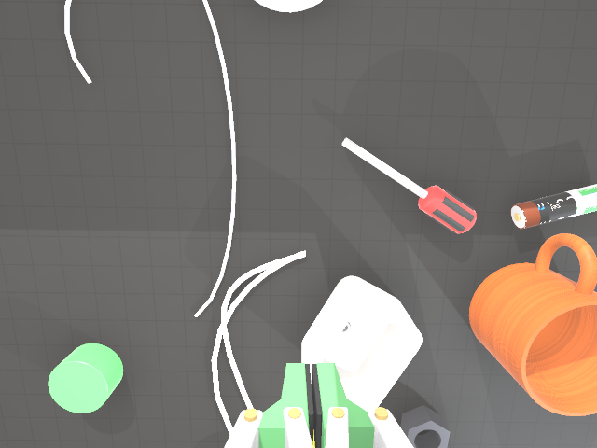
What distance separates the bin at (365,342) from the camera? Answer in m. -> Around 0.33m.
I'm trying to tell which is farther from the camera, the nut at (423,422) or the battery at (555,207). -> Looks like the nut.
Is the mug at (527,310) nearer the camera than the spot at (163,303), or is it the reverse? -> The mug at (527,310) is the nearer one.
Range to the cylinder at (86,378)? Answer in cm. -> 31cm, roughly.
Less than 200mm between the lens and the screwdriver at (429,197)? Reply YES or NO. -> NO
